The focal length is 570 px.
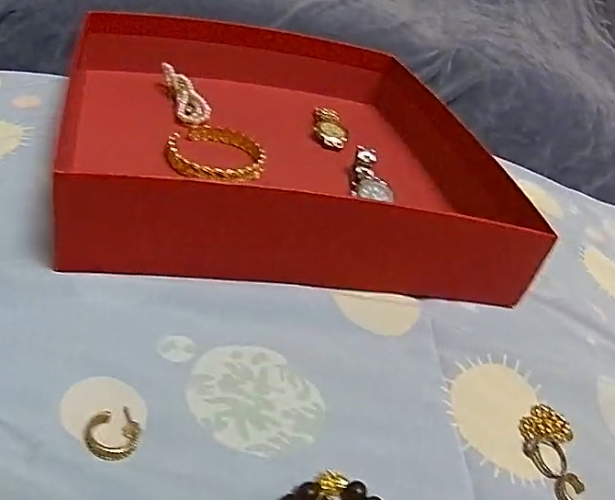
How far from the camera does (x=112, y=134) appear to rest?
32.4 centimetres

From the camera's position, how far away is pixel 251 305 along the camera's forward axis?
239 mm

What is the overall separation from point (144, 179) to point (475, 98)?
2.700ft

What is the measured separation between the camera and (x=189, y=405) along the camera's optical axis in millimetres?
189

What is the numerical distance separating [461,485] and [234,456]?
0.091m

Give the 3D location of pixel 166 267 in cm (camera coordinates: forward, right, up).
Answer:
(23.4, -5.9, -0.7)

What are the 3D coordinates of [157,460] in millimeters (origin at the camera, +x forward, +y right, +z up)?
(168, -47, -67)

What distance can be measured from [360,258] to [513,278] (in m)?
0.092

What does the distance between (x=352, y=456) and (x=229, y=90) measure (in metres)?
0.303

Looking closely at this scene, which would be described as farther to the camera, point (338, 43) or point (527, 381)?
point (338, 43)

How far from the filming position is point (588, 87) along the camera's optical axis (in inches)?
40.36

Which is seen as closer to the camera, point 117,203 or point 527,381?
point 117,203

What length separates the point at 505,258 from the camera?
0.278 metres

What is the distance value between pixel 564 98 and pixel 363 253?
35.53 inches

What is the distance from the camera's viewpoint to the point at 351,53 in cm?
44.5

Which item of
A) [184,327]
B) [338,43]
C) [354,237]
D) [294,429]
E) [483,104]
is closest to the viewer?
[294,429]

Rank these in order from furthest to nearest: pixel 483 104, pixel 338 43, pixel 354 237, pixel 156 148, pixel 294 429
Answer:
pixel 483 104 > pixel 338 43 > pixel 156 148 > pixel 354 237 > pixel 294 429

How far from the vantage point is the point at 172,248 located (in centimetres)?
22.8

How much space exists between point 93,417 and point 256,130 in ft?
0.809

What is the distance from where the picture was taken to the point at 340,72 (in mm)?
452

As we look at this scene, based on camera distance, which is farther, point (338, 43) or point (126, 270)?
point (338, 43)

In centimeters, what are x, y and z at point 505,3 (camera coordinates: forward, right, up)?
(117.8, 48.5, 57.6)

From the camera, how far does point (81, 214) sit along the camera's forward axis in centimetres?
20.7
